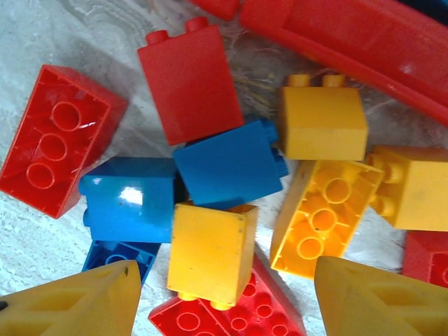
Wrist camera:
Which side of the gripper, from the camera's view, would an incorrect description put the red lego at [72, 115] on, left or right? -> Right.
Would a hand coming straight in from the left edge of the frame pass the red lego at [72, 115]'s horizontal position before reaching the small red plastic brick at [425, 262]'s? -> Yes.
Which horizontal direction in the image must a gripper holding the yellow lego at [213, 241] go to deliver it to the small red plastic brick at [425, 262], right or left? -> Right.
